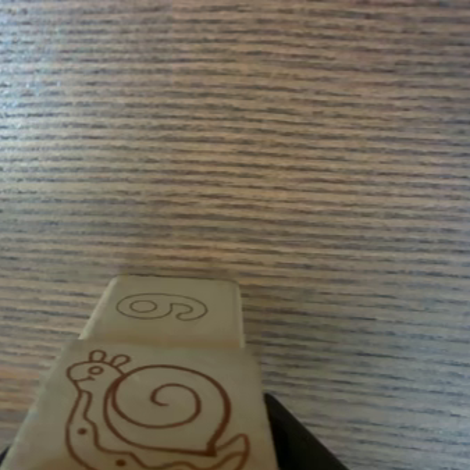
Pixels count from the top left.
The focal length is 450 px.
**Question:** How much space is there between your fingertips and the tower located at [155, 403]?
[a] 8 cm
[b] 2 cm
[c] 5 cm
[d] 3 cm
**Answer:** [d] 3 cm

